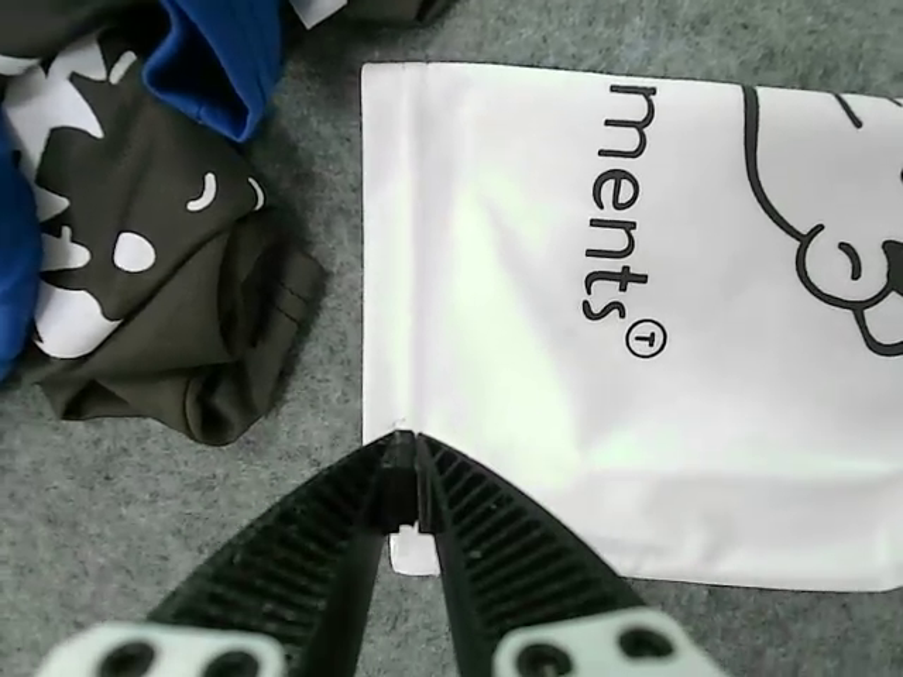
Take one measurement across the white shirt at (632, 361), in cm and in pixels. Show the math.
True size ≈ 14.3 cm
Endpoints: (632, 78), (632, 576)
Size in pixels = 576 - 78 = 498 px
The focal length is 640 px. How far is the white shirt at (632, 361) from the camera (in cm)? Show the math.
Distance from the camera = focal length × true size / size in pixels = 640 × 14.3 / 498 = 18.4 cm
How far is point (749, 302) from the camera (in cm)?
18.2
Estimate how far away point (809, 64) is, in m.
0.177
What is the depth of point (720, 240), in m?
0.182
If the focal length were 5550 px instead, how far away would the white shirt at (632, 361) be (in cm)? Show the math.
Distance from the camera = focal length × true size / size in pixels = 5550 × 14.3 / 498 = 159.4 cm
